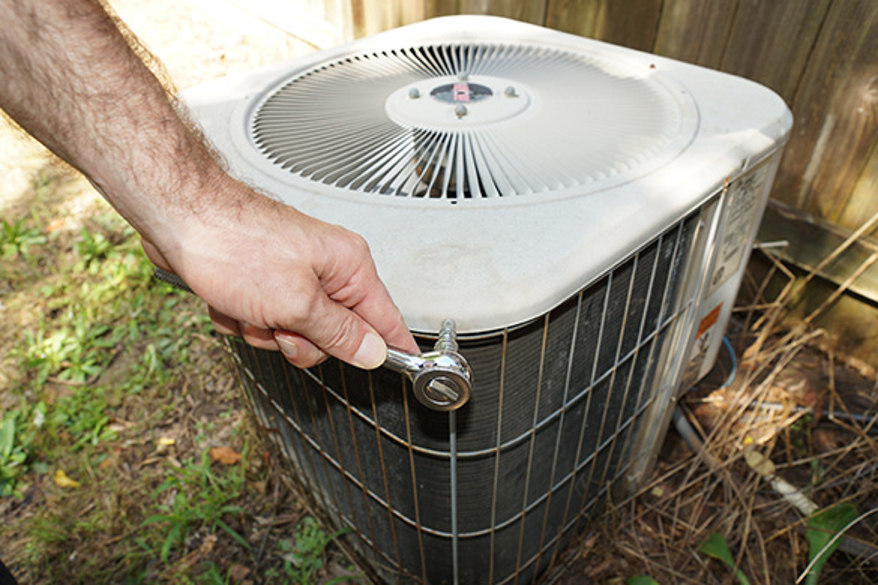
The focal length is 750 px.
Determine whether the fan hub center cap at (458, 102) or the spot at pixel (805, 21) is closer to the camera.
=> fan hub center cap at (458, 102)
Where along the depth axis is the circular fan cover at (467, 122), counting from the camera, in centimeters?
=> 76.7
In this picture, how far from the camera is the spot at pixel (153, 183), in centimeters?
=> 51.0
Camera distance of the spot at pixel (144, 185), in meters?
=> 0.509
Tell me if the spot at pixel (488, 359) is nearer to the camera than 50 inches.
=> Yes.
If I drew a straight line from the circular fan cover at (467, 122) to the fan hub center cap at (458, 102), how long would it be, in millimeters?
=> 45
